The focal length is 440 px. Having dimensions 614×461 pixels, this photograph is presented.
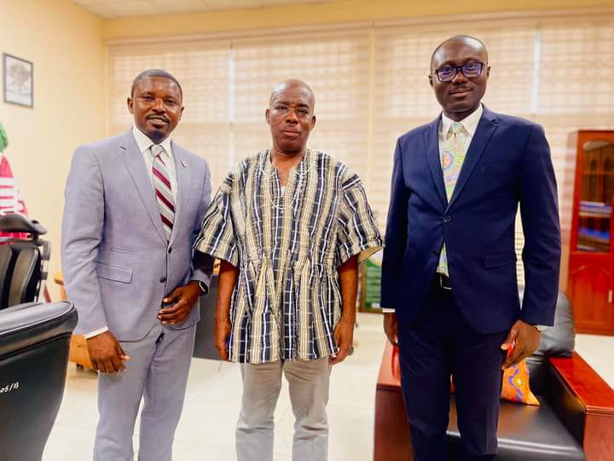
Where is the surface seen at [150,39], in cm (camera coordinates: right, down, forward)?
(-178, -217, 505)

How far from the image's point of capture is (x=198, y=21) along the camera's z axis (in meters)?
4.93

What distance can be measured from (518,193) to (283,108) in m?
0.72

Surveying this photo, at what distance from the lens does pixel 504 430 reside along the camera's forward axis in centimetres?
158

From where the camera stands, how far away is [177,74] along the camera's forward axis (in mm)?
5082

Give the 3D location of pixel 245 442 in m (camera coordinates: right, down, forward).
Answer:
(-0.20, 0.67, 1.41)

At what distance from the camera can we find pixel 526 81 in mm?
4234

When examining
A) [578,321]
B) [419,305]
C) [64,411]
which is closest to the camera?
[419,305]

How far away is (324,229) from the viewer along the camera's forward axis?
53.1 inches

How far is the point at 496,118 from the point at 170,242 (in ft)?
3.40

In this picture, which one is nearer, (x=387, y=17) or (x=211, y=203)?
(x=211, y=203)

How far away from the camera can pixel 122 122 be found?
17.4ft

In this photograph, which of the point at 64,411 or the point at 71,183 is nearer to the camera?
the point at 71,183

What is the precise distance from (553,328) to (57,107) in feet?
15.8

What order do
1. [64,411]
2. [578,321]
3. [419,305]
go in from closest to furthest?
[419,305] → [64,411] → [578,321]

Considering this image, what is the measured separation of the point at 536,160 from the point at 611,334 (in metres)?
3.75

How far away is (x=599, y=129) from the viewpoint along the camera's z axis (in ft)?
13.5

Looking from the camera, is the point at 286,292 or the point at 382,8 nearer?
the point at 286,292

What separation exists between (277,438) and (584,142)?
3.63 m

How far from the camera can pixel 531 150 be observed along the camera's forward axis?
3.90 ft

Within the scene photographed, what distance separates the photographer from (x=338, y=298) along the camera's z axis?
136 centimetres

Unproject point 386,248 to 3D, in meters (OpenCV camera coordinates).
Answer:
(0.25, 0.06, 1.42)

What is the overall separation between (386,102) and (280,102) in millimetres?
3462
